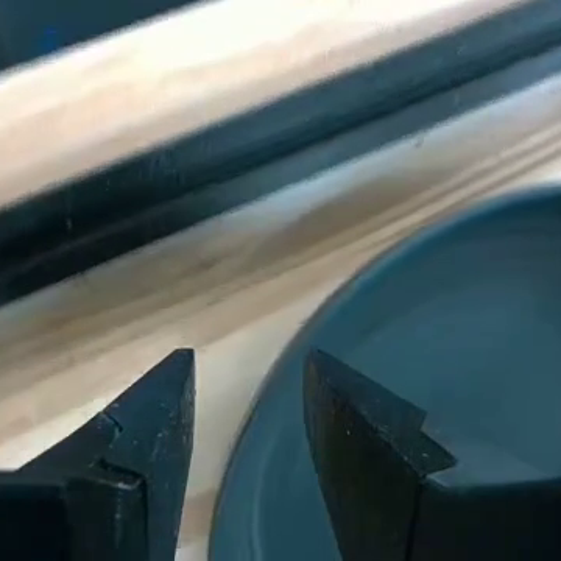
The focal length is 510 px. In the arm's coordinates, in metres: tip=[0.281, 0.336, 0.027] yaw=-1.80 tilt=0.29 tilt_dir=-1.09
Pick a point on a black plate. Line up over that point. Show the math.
Black plate: at (522, 320)
Spot straight below the gripper: (219, 333)
Gap right in the picture: about 0.097 m
Gap up in the picture: about 0.000 m
Picture right, in the arm's axes = (cos(yaw), sin(yaw)) = (cos(-1.80), sin(-1.80)) = (-0.227, -0.974)
Picture up, in the arm's axes = (-sin(yaw), cos(yaw)) = (0.974, -0.227)
Move = gap right * picture right + gap up * picture up = 0.097 * (-0.227, -0.974) + 0.000 * (0.974, -0.227) = (-0.022, -0.094) m
Target = tip + move = (0.281, 0.336) + (-0.022, -0.094) = (0.259, 0.242) m
Length of the move = sqrt((-0.022)^2 + (-0.094)^2) = 0.097 m
Lined up to begin with (within 0.02 m)? 0.097 >= 0.02, so no
